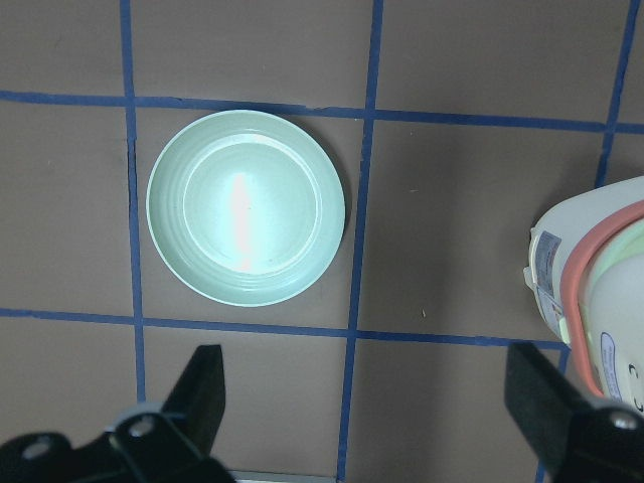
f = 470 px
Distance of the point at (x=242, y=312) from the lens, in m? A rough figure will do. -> 0.51 m.
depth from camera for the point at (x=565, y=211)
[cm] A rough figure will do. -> 45 cm.
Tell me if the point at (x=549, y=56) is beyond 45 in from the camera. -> No.
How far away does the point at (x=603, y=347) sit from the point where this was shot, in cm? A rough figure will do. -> 33 cm.
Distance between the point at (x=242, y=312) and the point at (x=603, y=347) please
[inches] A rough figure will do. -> 13 in.
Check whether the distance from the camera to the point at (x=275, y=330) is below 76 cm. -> Yes.
